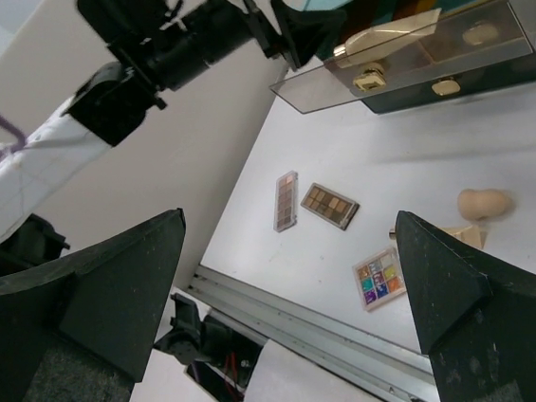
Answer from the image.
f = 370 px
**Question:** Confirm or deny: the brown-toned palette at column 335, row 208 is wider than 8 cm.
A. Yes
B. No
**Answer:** B. No

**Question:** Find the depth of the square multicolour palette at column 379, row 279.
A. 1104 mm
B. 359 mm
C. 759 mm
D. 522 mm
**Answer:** D. 522 mm

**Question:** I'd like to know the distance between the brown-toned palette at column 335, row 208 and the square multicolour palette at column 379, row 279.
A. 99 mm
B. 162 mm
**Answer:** B. 162 mm

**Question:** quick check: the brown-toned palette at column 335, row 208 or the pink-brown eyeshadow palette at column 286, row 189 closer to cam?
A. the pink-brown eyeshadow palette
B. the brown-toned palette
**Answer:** B. the brown-toned palette

